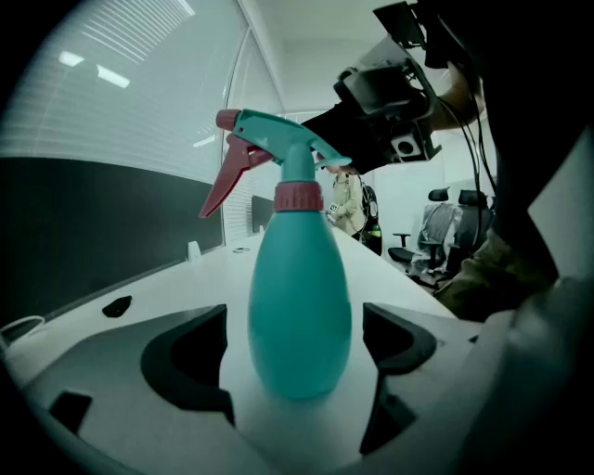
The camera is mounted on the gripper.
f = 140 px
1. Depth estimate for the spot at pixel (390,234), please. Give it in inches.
69.8
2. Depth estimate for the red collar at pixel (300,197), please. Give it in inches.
3.5
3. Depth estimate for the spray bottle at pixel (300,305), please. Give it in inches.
2.9
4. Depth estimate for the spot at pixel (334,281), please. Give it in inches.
3.3
